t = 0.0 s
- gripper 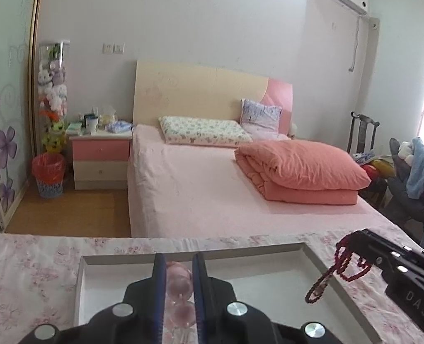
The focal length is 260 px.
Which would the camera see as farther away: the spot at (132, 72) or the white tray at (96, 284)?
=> the spot at (132, 72)
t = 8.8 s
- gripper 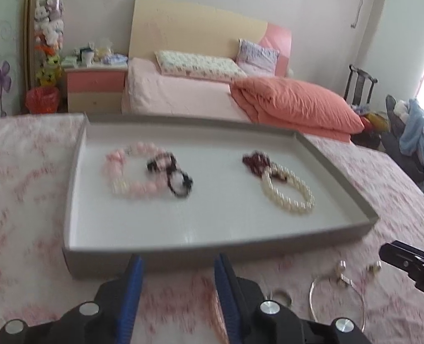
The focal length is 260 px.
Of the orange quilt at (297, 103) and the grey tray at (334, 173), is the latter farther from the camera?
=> no
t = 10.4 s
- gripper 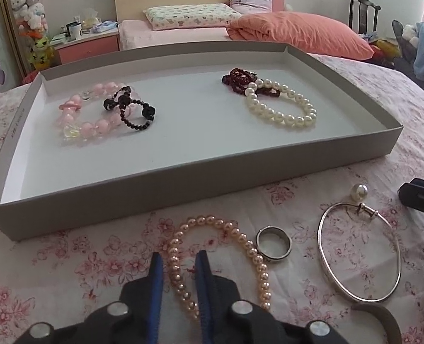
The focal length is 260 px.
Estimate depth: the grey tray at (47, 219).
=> 0.12 m
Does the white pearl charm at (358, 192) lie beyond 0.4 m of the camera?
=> no
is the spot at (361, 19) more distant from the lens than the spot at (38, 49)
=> yes
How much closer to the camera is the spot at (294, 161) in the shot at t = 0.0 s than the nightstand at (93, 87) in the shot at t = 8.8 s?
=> 0.44 m
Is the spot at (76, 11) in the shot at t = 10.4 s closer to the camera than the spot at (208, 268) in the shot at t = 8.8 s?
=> no
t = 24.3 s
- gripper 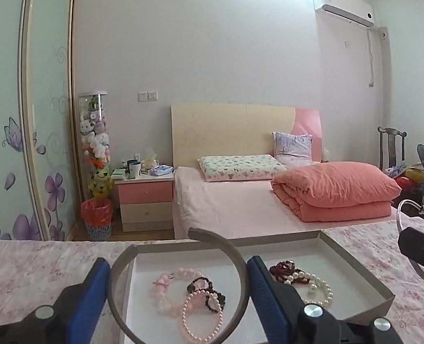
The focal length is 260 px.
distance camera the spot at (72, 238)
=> 1.82 m
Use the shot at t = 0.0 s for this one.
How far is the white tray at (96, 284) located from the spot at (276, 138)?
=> 2.06 m
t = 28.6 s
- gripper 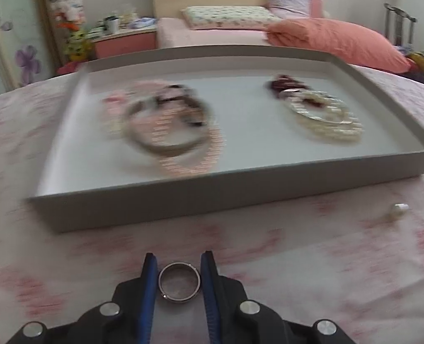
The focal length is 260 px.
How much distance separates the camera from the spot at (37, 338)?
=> 0.05 m
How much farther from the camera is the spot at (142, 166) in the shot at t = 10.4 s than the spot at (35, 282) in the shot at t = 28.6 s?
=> 0.06 m
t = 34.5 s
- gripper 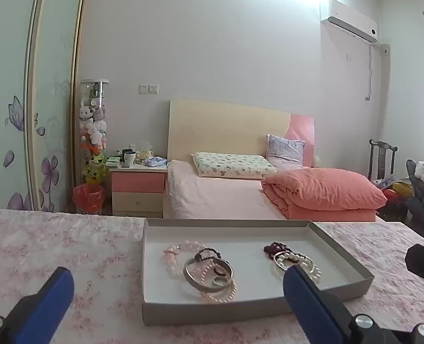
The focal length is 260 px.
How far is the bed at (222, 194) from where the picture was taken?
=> 1.62 m
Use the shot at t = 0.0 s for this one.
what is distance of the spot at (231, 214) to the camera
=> 1.09 m
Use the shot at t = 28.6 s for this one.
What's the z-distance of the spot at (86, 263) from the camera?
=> 0.12 m
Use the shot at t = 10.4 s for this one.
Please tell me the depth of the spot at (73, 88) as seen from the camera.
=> 0.25 m
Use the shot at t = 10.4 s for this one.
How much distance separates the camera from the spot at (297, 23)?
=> 1.06 m
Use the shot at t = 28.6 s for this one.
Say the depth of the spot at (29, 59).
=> 1.29 m
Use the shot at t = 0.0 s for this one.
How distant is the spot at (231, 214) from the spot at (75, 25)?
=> 1.90 m
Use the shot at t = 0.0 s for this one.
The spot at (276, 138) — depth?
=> 2.15 m
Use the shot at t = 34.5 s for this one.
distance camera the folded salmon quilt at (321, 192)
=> 1.30 m
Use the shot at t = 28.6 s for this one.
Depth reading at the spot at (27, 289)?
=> 0.10 m
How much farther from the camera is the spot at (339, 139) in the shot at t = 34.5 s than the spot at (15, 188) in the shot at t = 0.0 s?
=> 1.31 m
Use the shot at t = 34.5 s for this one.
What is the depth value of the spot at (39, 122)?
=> 1.38 m
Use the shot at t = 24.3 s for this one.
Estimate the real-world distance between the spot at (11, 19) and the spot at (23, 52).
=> 0.25 m
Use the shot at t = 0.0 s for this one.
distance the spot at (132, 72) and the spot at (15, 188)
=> 1.31 m
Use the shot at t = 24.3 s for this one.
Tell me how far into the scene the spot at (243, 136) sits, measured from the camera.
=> 2.32 m
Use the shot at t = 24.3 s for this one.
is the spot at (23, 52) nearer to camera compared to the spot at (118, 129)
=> yes
